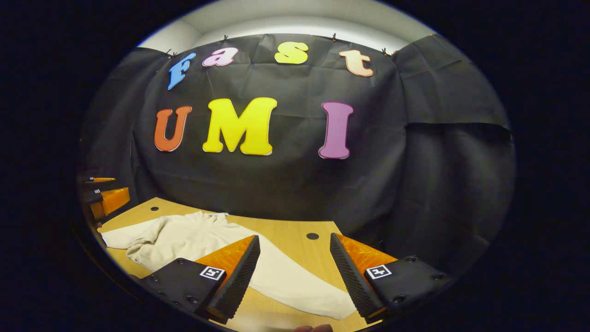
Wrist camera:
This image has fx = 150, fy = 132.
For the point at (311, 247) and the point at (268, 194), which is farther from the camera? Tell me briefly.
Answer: The point at (268, 194) is the farther one.
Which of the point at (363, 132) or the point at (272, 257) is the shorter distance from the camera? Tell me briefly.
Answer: The point at (272, 257) is in front.
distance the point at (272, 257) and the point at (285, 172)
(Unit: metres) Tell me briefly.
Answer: Just about 0.415 m.
